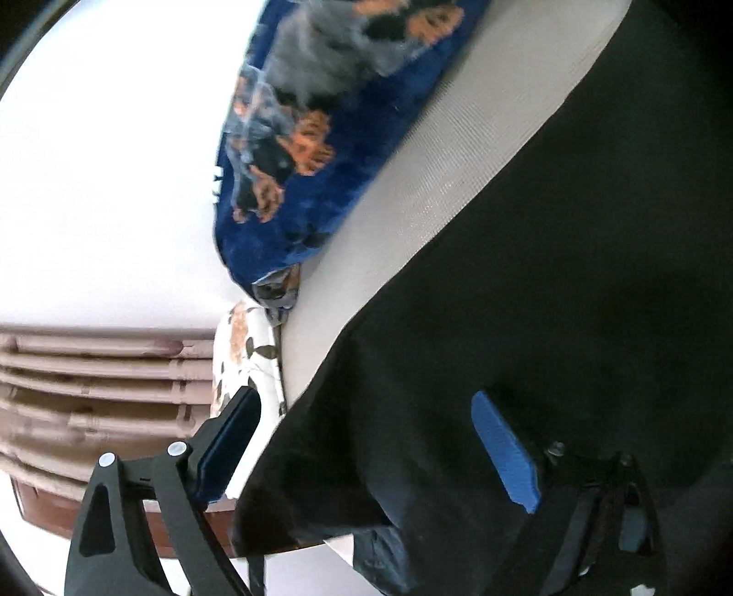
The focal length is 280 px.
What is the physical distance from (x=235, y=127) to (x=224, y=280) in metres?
0.53

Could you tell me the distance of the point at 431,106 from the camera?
8.02 inches

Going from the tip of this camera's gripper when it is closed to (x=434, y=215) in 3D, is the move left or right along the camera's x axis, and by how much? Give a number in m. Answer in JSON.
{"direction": "right", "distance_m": 0.055}

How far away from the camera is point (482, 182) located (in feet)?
0.56

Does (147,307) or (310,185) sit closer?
(310,185)

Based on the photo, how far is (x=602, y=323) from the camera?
0.326 feet

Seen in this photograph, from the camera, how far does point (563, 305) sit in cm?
11.8

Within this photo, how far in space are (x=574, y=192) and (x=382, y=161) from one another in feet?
0.62

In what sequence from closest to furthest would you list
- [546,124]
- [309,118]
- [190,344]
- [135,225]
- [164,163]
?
[546,124]
[309,118]
[164,163]
[135,225]
[190,344]

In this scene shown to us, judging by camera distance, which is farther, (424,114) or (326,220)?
(326,220)

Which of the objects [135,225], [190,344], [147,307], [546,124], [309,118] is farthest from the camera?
[190,344]

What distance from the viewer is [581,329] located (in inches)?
4.29

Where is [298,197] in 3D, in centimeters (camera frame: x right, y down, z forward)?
(-7.4, -12.6, 28.9)

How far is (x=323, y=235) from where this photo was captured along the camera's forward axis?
36.4 cm

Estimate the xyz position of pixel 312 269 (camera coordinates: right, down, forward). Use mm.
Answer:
(-89, -71, 467)

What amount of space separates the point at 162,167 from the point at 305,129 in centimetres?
31.0

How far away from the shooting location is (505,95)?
0.14 metres

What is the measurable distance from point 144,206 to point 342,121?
17.46 inches

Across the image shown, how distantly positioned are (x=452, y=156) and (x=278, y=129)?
16.6 centimetres

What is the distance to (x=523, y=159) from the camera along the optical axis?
0.13m

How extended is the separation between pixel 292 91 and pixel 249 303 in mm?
552

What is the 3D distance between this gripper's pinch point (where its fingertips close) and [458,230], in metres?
0.12

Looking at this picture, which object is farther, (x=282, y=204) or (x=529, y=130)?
(x=282, y=204)

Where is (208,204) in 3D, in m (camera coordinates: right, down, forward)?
(-0.295, -0.203, 0.446)

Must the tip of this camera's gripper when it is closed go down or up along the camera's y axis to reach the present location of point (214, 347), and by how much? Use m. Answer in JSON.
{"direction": "down", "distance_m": 0.079}

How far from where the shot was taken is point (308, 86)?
176 mm

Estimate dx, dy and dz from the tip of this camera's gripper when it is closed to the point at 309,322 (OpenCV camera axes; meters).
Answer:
(-0.099, -0.019, 0.355)
